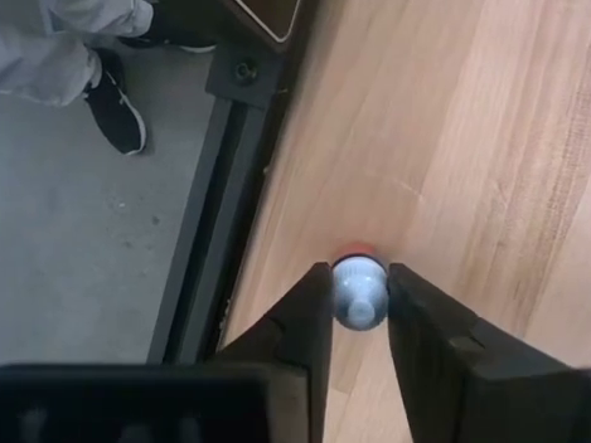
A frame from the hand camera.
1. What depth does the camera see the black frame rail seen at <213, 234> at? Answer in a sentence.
The camera is 14.8 centimetres from the black frame rail seen at <213, 234>.
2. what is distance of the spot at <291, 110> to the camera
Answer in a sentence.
The camera is 14.1 centimetres from the spot at <291, 110>.
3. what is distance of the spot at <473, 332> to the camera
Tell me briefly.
Estimated at 6.7 centimetres.
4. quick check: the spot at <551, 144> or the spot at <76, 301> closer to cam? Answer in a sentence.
The nearer one is the spot at <551, 144>.
